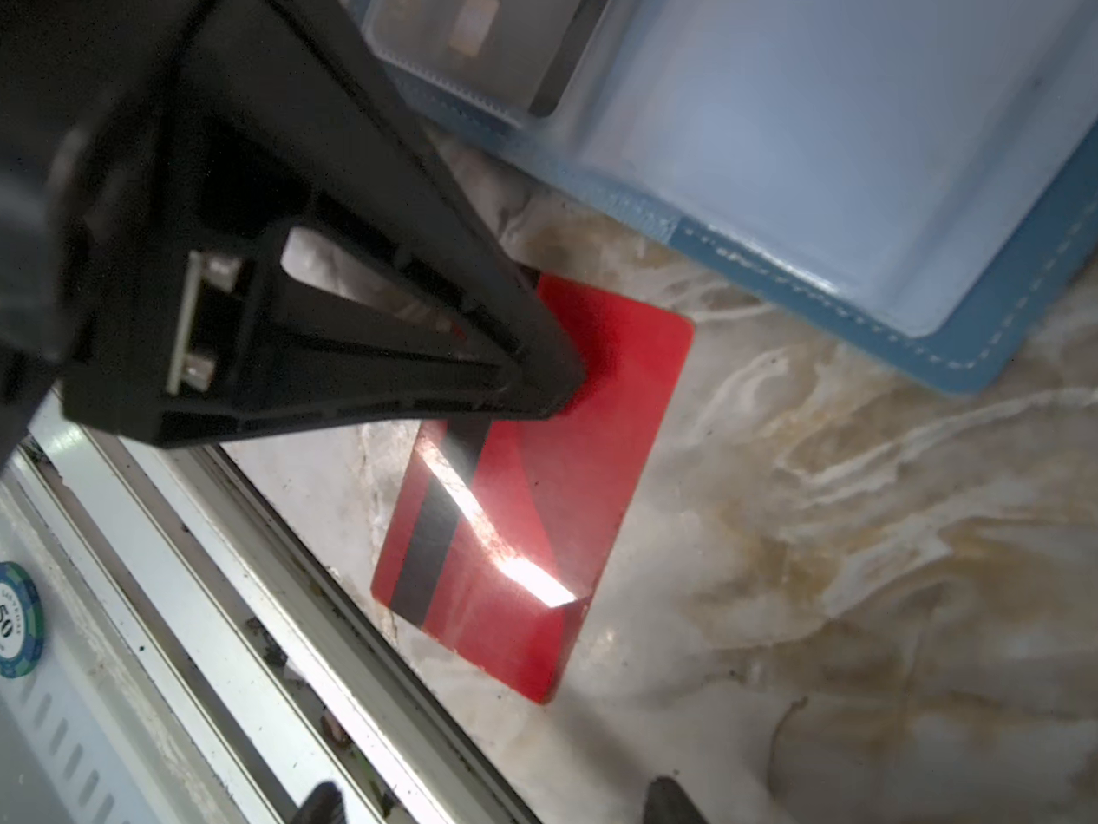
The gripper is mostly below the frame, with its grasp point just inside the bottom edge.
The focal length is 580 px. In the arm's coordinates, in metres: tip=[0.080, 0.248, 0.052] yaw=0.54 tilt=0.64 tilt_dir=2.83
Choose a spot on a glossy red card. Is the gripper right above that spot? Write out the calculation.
Glossy red card: at (512, 504)
Spot straight below the gripper: (577, 726)
Offset right in the image ≈ -0.016 m
Offset up in the image ≈ 0.046 m
Image right, in the arm's axes = (cos(yaw), sin(yaw)) = (cos(0.54), sin(0.54)) = (0.858, 0.514)
Image up, in the arm's axes = (-sin(yaw), cos(yaw)) = (-0.514, 0.858)
Move = offset right · image right + offset up · image up = -0.016 · (0.858, 0.514) + 0.046 · (-0.514, 0.858) = (-0.037, 0.031) m
Goal = tip + move = (0.080, 0.248) + (-0.037, 0.031) = (0.043, 0.279) m
Length of the move = √((-0.037)² + 0.031²) = 0.048 m
Lined up (within 0.02 m)? 0.048 ≥ 0.02, so no
